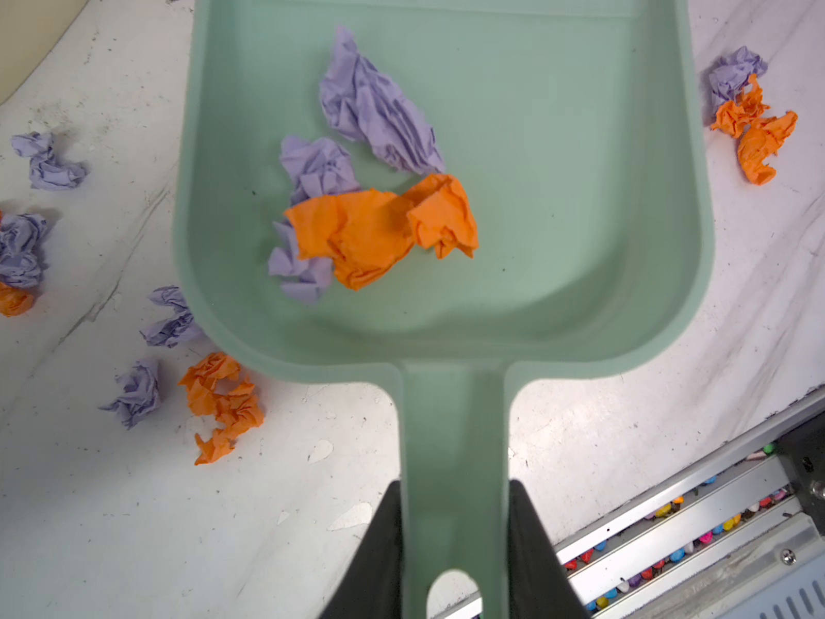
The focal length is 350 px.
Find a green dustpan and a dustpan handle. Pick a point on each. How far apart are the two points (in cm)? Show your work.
Green dustpan: pixel (554, 88), depth: about 12.8 cm
Dustpan handle: pixel (447, 420), depth: about 8.0 cm
Difference in the image plane: about 10.6 cm
Depth difference = 12.8 - 8.0 = 4.8 cm
Distance = sqrt(difference in the image plane^2 + depth difference^2) = sqrt(10.6^2 + 4.8^2) = 11.6 cm
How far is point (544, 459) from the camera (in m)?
0.240
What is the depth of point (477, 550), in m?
0.077
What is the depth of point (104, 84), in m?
0.236
